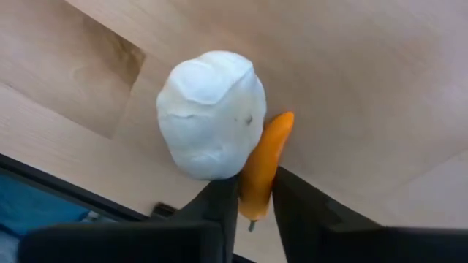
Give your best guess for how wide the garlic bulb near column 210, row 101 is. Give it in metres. 0.033
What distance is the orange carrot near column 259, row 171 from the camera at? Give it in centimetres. 9.0
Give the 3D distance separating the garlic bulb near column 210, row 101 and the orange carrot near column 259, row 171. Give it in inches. 1.6
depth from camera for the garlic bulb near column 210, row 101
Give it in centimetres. 6.0
